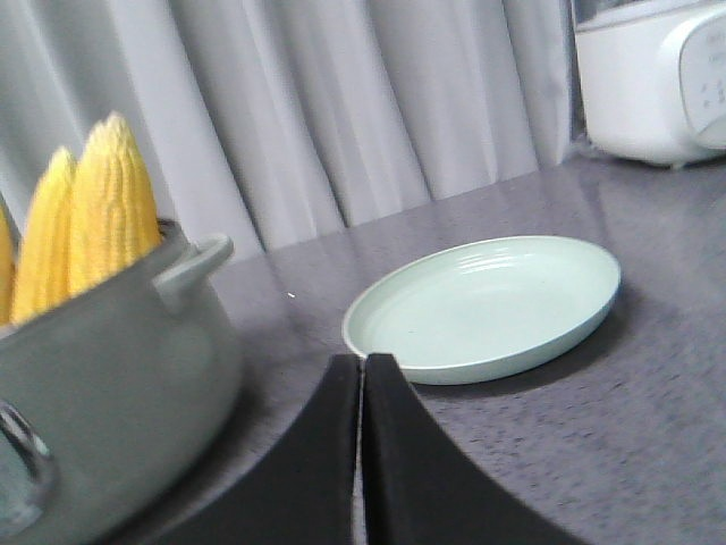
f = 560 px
- Horizontally speaking, is the green plate right of the tool tip? Answer in JSON.
- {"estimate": true}
- Is the gripper going to be short of the green plate even after moving 10 cm in the direction it points? Answer in JSON.
- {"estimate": true}
- Where's the cob at 41,278 relative to the claw, left or right? Answer in JSON.
- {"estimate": "left"}
- What forward distance along the approach axis separates the fingertips from the cob at 41,278 in cm? Answer in JSON.
- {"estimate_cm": 29.5}
